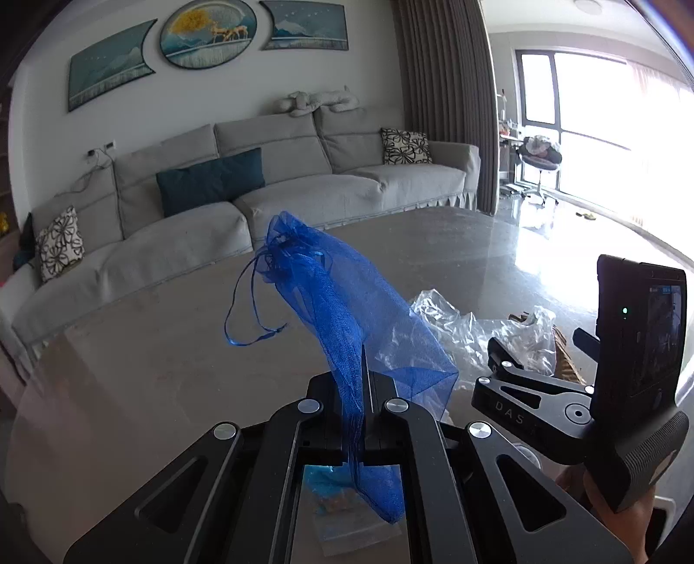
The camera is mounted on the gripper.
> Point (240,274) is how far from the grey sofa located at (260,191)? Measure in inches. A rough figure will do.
39 in
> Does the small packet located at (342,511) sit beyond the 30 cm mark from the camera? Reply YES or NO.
NO
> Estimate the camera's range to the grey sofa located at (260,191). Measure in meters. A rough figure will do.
1.28 m
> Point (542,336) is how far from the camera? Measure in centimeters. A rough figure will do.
20 cm
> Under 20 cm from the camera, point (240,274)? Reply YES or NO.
NO
